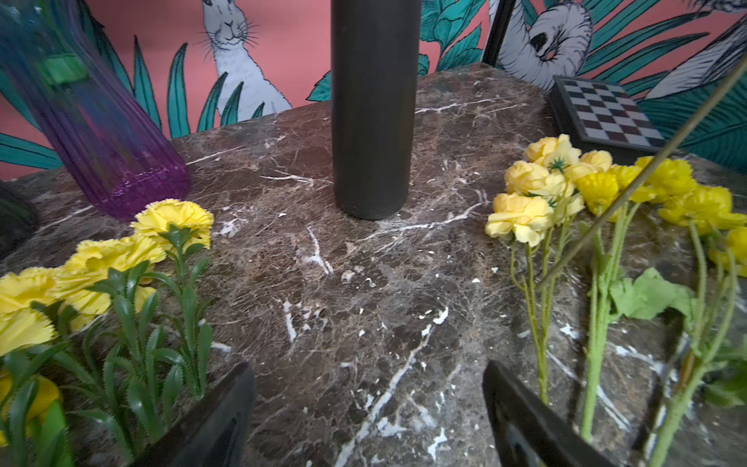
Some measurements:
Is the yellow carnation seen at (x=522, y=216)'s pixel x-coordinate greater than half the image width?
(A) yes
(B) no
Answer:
(A) yes
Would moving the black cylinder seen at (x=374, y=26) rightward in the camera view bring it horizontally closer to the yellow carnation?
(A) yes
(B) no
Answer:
(A) yes
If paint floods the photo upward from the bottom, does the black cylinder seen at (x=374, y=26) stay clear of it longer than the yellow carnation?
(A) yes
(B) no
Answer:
(A) yes
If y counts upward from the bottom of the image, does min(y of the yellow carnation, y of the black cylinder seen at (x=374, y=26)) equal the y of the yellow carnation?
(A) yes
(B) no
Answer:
(A) yes
